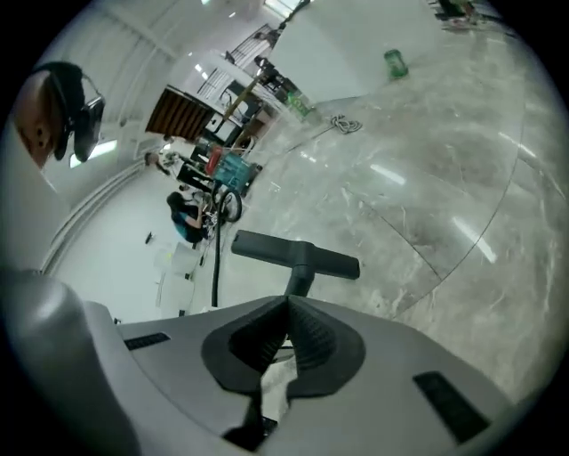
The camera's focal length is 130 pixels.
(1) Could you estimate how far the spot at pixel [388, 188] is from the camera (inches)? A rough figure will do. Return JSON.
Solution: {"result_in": 12}
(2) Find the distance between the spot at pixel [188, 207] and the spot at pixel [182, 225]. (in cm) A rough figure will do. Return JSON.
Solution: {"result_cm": 27}
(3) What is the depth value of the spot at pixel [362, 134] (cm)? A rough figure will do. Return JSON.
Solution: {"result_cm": 43}
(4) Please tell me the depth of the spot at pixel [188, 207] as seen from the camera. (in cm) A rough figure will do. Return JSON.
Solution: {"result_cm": 160}
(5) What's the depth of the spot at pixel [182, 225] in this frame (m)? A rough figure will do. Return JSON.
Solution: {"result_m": 1.59}
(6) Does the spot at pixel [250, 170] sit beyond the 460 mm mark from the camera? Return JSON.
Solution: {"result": true}
